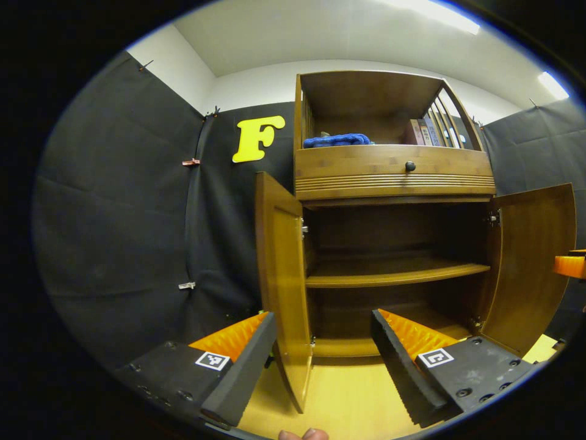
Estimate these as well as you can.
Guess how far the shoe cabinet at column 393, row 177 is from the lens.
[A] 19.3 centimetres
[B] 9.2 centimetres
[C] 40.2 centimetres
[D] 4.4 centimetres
[C] 40.2 centimetres
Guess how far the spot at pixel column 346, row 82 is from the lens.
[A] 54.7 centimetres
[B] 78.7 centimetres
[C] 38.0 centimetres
[A] 54.7 centimetres
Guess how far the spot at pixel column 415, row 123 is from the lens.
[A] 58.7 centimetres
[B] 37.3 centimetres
[A] 58.7 centimetres
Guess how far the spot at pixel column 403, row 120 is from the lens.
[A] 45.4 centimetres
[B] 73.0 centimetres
[B] 73.0 centimetres
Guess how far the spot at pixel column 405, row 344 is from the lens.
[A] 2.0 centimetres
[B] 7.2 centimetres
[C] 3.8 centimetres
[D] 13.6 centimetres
[B] 7.2 centimetres
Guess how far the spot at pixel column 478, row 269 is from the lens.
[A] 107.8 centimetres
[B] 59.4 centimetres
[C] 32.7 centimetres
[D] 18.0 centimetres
[C] 32.7 centimetres
